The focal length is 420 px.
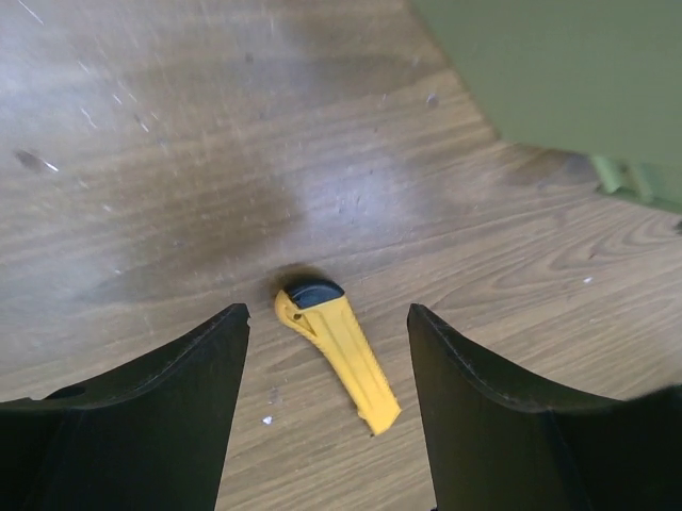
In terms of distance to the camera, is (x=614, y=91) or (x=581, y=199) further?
(x=581, y=199)

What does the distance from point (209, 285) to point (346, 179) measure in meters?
0.081

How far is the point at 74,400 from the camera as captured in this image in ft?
0.219

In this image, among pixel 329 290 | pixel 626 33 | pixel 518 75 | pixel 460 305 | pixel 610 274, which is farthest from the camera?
pixel 610 274

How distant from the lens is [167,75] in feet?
0.510

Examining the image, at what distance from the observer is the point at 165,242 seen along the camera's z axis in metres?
0.177

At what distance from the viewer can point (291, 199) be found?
191 mm

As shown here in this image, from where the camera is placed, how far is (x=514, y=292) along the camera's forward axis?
26.7cm

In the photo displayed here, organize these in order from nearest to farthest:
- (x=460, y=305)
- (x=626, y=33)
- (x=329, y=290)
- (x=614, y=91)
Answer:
(x=626, y=33), (x=614, y=91), (x=329, y=290), (x=460, y=305)

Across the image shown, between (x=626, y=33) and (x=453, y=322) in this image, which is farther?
(x=453, y=322)

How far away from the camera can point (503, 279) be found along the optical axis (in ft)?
0.851

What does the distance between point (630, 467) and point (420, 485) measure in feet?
1.008

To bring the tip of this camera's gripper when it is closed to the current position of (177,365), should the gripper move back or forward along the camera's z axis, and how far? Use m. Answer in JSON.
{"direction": "back", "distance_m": 0.059}

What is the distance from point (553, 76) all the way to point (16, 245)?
21.0 centimetres

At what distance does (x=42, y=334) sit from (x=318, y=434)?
0.154m

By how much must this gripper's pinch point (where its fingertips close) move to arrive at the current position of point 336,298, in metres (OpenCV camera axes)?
(0.003, 0.000, 0.052)

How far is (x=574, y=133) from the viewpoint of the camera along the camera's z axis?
6.66 inches

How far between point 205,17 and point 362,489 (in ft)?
0.941

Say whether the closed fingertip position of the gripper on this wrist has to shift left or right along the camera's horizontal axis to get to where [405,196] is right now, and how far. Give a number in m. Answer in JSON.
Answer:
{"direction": "right", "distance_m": 0.038}

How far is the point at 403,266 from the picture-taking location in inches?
8.95

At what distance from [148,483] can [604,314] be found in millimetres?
332

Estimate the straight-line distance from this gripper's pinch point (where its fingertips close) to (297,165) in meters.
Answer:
0.073

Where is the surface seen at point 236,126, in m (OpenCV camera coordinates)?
(-0.044, -0.055, 0.171)

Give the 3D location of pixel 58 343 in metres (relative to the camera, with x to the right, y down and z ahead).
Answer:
(-0.122, 0.035, 0.176)

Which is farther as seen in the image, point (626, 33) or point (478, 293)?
point (478, 293)

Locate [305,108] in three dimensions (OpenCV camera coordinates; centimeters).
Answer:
(-1.6, -6.5, 17.8)

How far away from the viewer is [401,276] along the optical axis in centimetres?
22.9
